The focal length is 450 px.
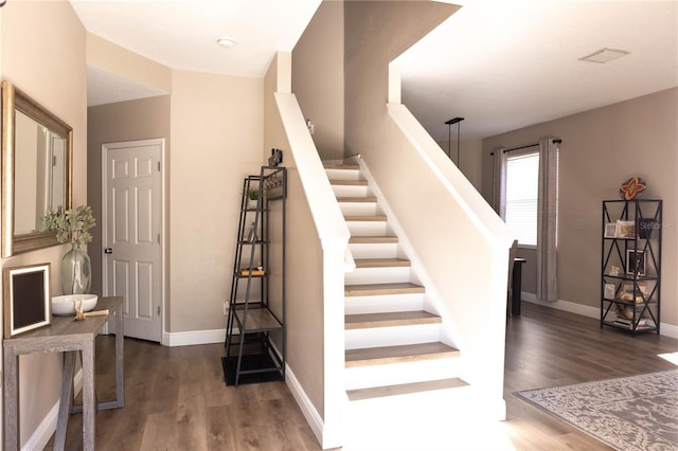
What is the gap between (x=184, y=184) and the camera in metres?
4.44

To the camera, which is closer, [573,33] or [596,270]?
[573,33]

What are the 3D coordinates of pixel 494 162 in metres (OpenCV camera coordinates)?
(2.47, -1.00, 7.21)

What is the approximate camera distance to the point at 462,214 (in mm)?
2965

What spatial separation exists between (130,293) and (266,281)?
57.4 inches

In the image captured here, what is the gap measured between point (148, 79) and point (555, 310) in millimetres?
5557

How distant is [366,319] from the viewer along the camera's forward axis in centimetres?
312

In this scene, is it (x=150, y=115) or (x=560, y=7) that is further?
(x=150, y=115)

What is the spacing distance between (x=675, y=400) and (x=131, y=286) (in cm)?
474

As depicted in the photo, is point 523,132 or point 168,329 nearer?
point 168,329

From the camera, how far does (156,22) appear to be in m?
3.32

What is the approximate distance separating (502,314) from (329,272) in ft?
3.62

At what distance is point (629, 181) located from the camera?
4969 millimetres

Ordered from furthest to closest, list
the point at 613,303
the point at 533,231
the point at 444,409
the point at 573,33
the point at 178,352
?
the point at 533,231 → the point at 613,303 → the point at 178,352 → the point at 573,33 → the point at 444,409

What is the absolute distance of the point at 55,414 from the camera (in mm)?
2674

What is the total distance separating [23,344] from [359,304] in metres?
2.02

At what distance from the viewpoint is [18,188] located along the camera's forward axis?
6.88ft

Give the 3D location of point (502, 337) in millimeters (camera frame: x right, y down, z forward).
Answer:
(985, 673, 2725)

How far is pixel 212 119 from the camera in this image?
14.8 feet

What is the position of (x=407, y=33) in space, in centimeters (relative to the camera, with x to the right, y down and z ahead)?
(58, -163, 384)

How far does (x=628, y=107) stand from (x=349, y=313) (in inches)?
163

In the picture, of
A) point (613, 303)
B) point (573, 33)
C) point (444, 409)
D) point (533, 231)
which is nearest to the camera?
point (444, 409)

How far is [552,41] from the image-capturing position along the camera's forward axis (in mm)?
3436
